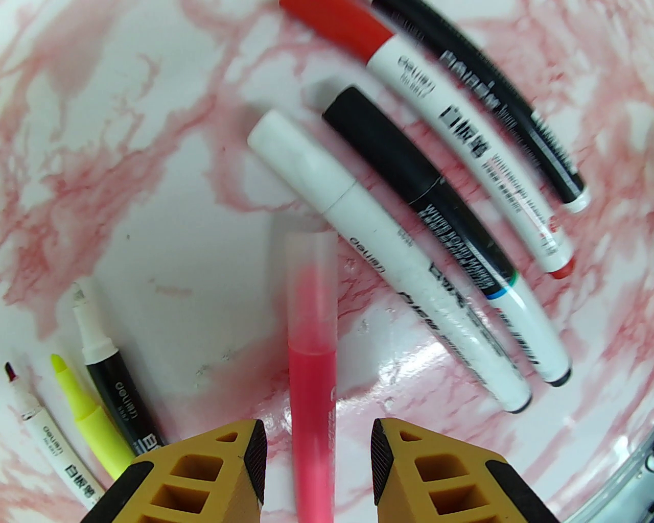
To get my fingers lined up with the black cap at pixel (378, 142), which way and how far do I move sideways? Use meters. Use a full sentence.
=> The left/right displacement of the black cap at pixel (378, 142) relative to the tool tip is 0.024 meters to the right.
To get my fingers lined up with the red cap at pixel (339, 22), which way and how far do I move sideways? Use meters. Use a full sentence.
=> The left/right displacement of the red cap at pixel (339, 22) relative to the tool tip is 0.014 meters to the right.
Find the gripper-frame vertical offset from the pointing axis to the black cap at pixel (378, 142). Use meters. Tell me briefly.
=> Move the gripper 0.070 meters up.
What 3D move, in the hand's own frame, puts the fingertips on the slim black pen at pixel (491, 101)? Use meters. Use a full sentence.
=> It's 0.068 meters to the right, 0.088 meters up and 0.050 meters forward.
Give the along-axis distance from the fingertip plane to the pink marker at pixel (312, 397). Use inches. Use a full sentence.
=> Moving straight along its axis, the tool tip reaches the level of the pink marker at pixel (312, 397) after 0.4 inches.
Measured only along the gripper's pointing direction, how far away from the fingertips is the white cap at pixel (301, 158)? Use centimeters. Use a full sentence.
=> Looking down the gripper's axis, the fingertips are behind the white cap at pixel (301, 158) by 3.4 centimeters.
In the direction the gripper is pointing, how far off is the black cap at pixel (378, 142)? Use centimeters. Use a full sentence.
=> The black cap at pixel (378, 142) lies ahead of the gripper tips, along the gripper axis, by 3.7 centimeters.
